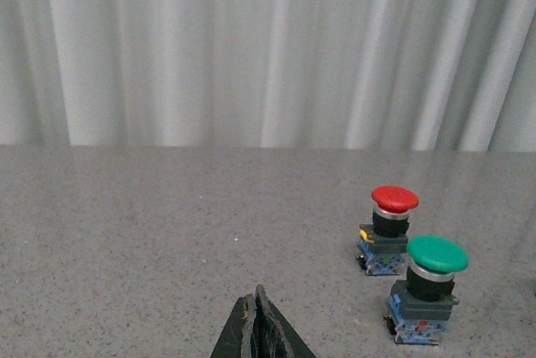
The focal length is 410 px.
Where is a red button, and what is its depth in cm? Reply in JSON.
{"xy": [396, 199], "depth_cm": 34.0}
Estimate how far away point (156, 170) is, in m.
0.596
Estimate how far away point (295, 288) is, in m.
0.351
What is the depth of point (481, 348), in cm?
29.4
